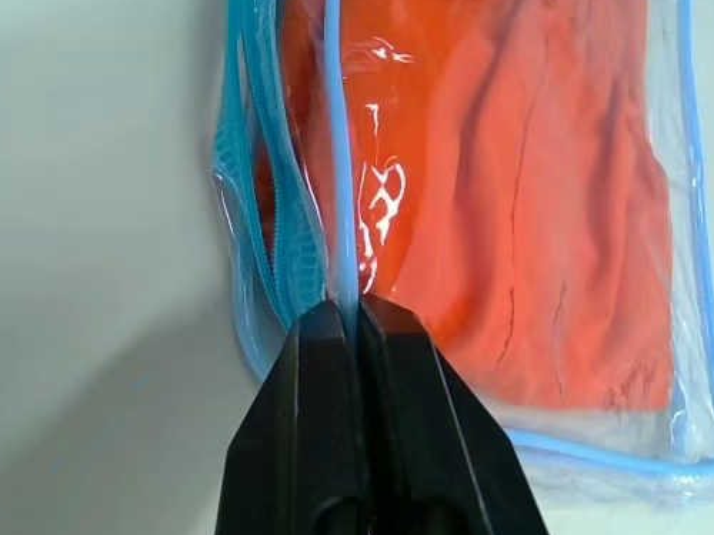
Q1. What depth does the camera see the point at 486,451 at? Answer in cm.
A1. 6.4 cm

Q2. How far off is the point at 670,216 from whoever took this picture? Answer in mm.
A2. 206 mm

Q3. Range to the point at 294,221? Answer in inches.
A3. 4.0 in

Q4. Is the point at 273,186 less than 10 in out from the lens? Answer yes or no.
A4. yes

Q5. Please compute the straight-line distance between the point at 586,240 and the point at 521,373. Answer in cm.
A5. 5.1 cm

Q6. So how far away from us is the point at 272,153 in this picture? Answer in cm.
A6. 10.4 cm

